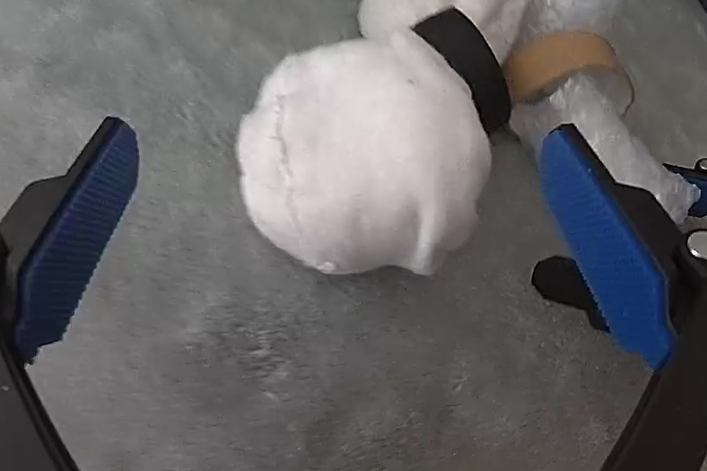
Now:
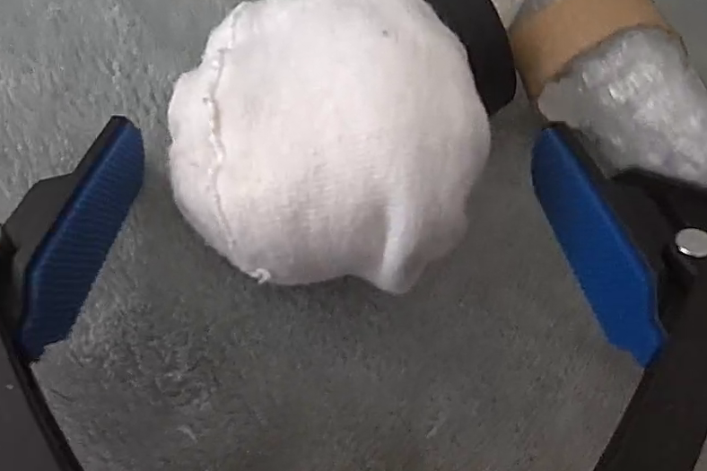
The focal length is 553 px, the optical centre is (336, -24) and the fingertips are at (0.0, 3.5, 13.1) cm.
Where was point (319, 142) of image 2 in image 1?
[368, 166]
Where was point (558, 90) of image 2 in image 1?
[537, 109]
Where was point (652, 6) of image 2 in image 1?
[610, 52]
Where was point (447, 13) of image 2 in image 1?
[454, 59]
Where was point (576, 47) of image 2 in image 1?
[557, 79]
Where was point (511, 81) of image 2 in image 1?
[507, 108]
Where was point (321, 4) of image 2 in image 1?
[357, 57]
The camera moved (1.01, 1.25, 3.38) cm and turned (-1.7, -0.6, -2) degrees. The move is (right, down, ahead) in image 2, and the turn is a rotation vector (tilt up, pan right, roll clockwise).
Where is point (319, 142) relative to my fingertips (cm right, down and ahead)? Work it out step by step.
Match in image 1: (368, 166)
Lens distortion: small
Corrected for the turn = (368, 166) rotated by (1.7, 0.6, 2) degrees = (367, 149)
Shift in x = 367 - 319 = 48 px
Pixels from centre = 367 - 336 = 31 px
Depth = (focal length * move right - pixels from centre * move ahead) / shift = (553 * 1.01 - 31 * 3.38) / 48 = (558.53 - 104.78) / 48 = 453.75 / 48 = 9.5 cm
Right of the camera = (x - centre x) * depth / focal length = (319 - 336) * 9.5 / 553 = -0.3 cm
Down from the camera = (y - centre y) * depth / focal length = (142 - (-24)) * 9.5 / 553 = 2.9 cm
From the fingertips = (right, down, depth) - fingertips = (-0.3, 2.9, 9.5) - (0.0, 3.5, 13.1) = (-0.3, -0.6, -3.6) cm
Between the fingers? maybe
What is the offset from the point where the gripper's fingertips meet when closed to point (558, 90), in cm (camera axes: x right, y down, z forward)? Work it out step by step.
Match in image 1: (537, 109)
Lens distortion: too large to triangulate
Estimated depth ~ 14.3 cm
Right of the camera ~ 6.2 cm
Down from the camera ~ 3.2 cm
From the fingertips = (right, down, depth) - fingertips = (6.2, 3.2, 14.3) - (0.0, 3.5, 13.1) = (6.2, -0.3, 1.2) cm
Between the fingers? no
